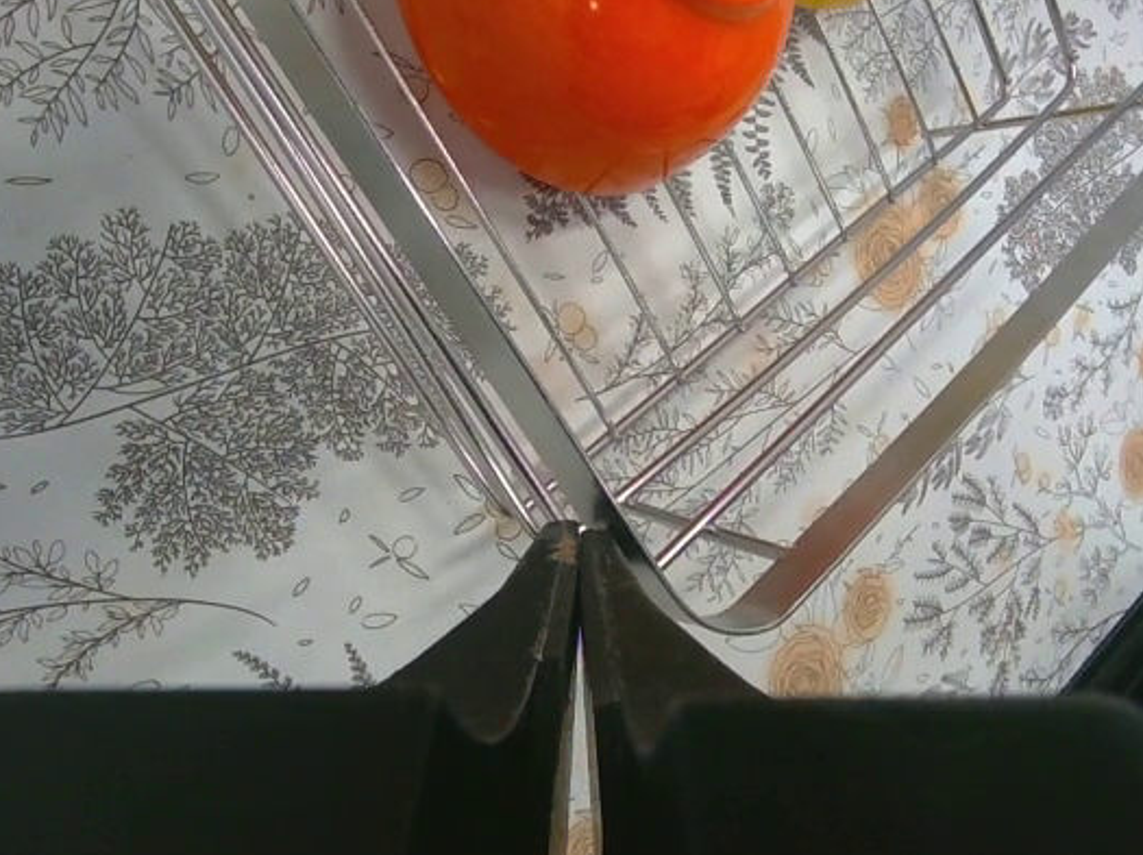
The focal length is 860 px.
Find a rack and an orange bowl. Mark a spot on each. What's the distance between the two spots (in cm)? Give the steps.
Rack: at (843, 262), depth: about 33.1 cm
Orange bowl: at (599, 44), depth: about 18.2 cm
Offset in the image plane: about 9.8 cm
Depth offset = 33.1 - 18.2 = 14.9 cm
Straight-line distance = sqrt(offset in the image plane^2 + depth offset^2) = sqrt(9.8^2 + 14.9^2) = 17.8 cm
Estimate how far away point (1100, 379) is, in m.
0.430
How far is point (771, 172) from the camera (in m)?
0.310
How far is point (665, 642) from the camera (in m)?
0.092
